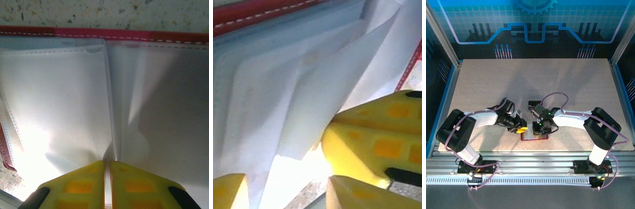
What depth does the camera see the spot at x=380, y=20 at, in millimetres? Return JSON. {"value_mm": 118}
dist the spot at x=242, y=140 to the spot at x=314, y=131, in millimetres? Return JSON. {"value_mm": 50}
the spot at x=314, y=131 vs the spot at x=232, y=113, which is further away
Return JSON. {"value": "spot at x=314, y=131"}
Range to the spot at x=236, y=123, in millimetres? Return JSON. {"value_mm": 89}
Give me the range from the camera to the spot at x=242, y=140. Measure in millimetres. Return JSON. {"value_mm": 97}
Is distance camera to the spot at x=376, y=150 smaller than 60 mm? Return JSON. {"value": false}
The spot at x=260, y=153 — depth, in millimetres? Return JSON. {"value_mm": 111}
